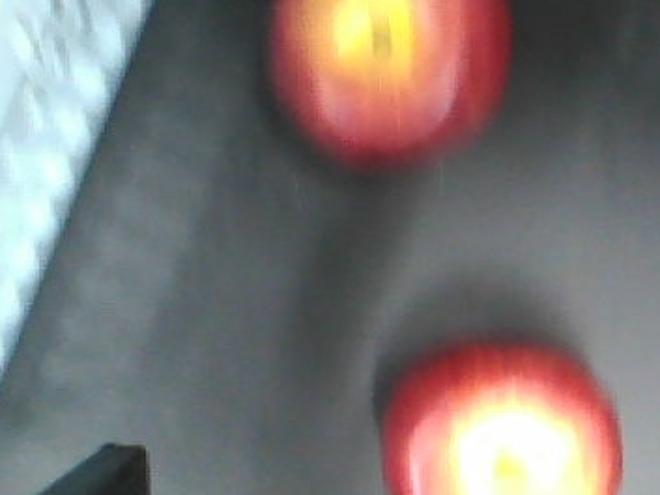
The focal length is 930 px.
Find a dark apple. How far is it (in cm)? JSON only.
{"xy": [389, 8], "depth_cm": 27.8}
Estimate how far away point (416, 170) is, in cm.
34.7
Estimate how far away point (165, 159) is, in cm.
34.5
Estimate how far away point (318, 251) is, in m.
0.346
